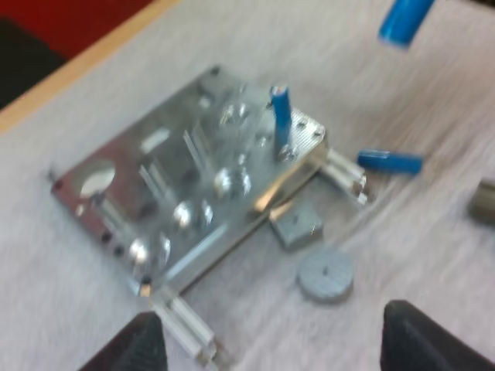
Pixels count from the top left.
the machined silver metal fixture plate at (184, 183) width (real): 8.8 inches
